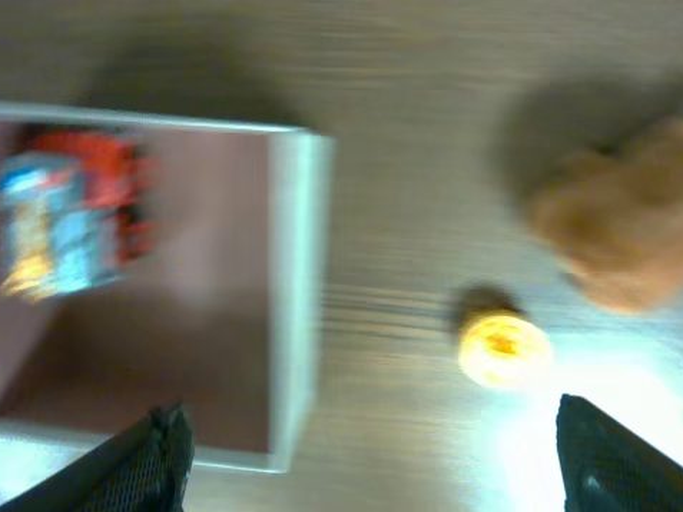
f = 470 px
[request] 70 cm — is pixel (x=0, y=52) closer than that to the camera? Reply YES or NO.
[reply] YES
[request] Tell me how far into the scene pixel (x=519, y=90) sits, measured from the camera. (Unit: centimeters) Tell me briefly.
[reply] Looks like 29.3 cm.
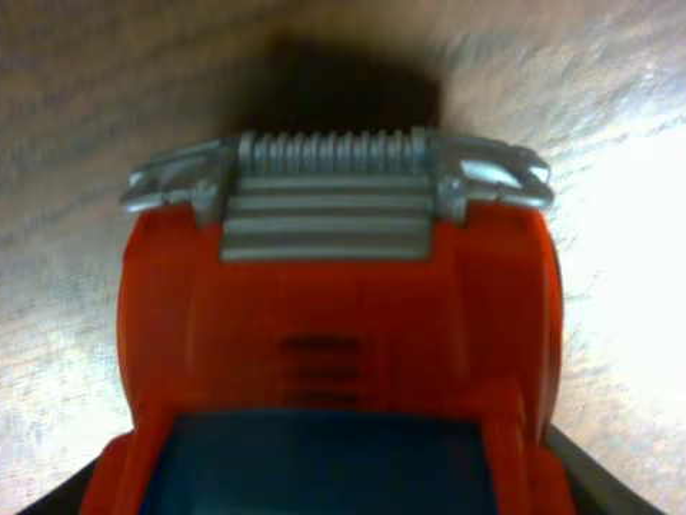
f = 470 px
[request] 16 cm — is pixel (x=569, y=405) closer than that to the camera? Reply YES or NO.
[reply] YES
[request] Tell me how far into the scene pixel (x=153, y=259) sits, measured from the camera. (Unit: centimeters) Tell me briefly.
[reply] Looks like 6.6 cm.
